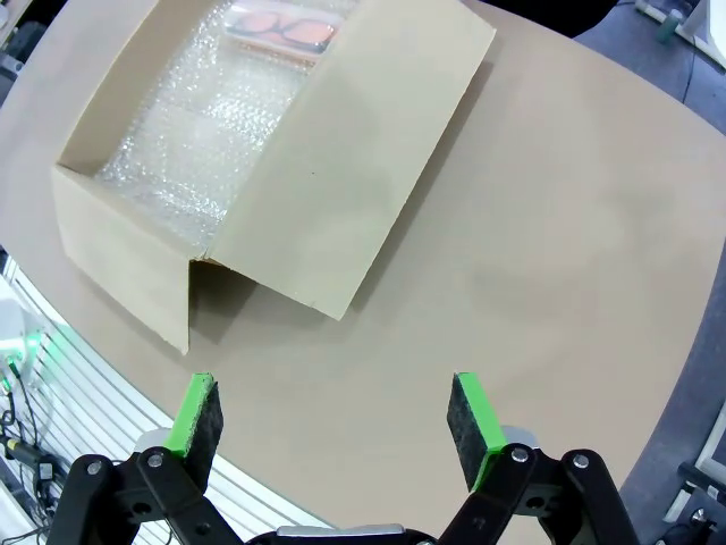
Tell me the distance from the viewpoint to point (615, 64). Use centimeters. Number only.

36.2

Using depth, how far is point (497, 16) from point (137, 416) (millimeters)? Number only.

778

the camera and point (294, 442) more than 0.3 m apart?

yep

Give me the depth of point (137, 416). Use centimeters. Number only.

59.1

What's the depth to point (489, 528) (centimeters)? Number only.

7.5

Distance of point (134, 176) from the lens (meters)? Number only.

0.436

